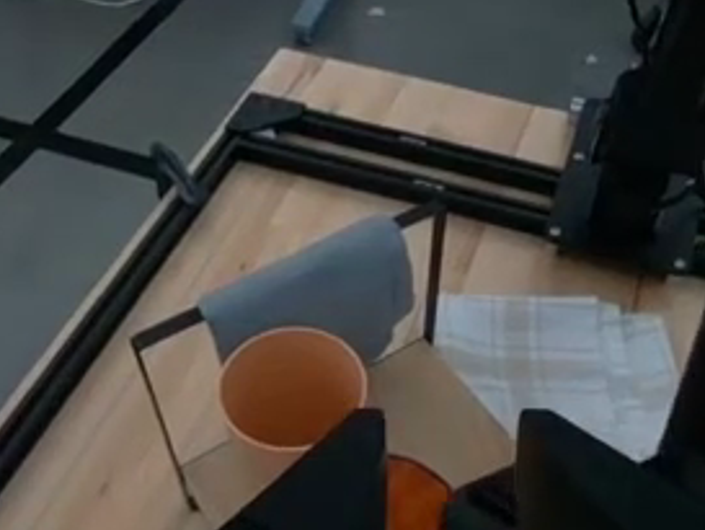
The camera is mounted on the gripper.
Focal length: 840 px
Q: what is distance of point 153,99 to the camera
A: about 237.5 cm
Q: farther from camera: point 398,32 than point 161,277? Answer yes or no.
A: yes
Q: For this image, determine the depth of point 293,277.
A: about 46.8 cm
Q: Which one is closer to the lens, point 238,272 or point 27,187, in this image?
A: point 238,272
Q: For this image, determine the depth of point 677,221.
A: about 71.0 cm
